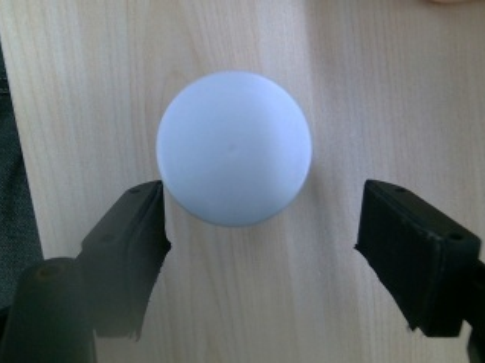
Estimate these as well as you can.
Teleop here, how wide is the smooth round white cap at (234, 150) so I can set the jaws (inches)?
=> 1.6 inches
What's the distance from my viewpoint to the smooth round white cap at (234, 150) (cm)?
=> 8.4 centimetres
